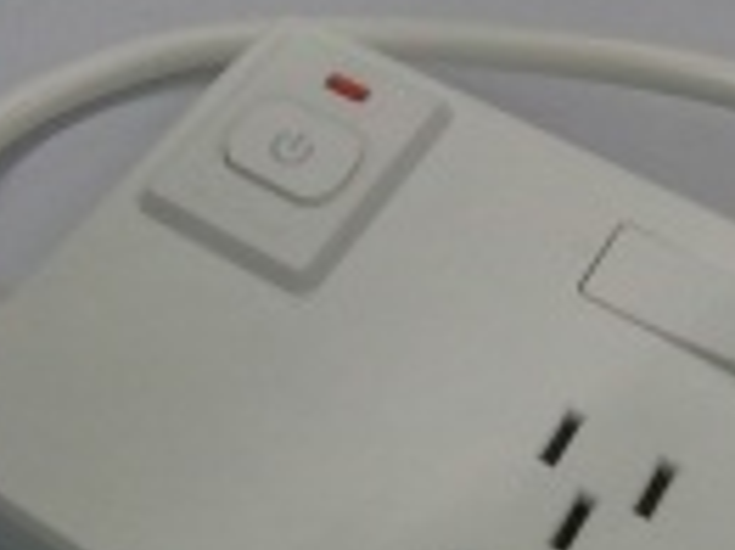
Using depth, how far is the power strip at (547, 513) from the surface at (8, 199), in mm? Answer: 105 mm
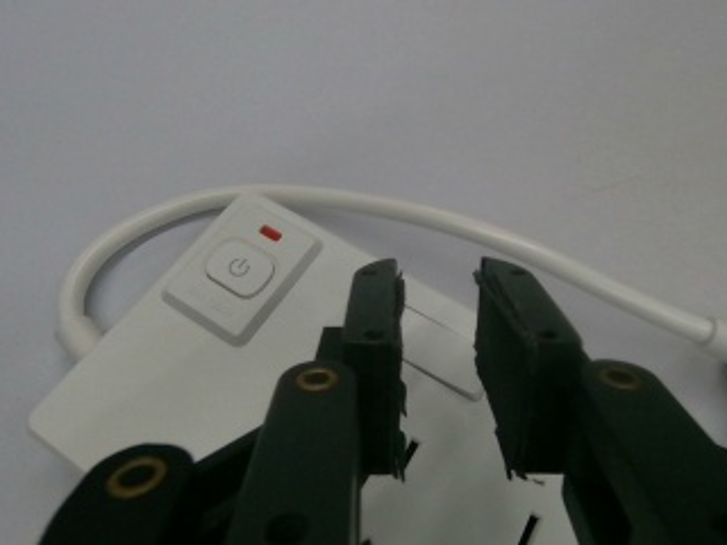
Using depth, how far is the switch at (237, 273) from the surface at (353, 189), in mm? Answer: 66 mm
